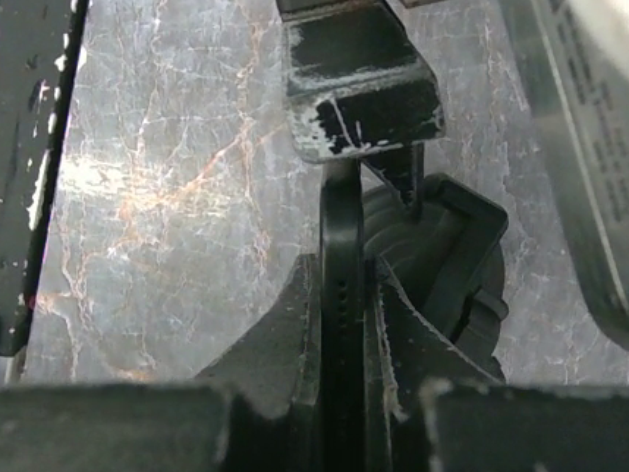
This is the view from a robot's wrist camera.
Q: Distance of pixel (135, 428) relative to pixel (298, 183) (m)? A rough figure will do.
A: About 0.34 m apart.
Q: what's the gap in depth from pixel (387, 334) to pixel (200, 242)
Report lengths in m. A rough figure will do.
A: Depth difference is 0.28 m.
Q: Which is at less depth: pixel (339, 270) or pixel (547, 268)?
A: Pixel (339, 270), by the look of it.
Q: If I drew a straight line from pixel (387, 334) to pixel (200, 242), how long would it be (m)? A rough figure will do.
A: I'd say 0.29 m.
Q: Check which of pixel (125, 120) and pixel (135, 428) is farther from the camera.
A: I think pixel (125, 120).
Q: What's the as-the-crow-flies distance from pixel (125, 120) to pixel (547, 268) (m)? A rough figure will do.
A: Close to 0.26 m.
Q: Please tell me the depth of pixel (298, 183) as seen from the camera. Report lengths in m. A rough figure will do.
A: I'd estimate 0.37 m.
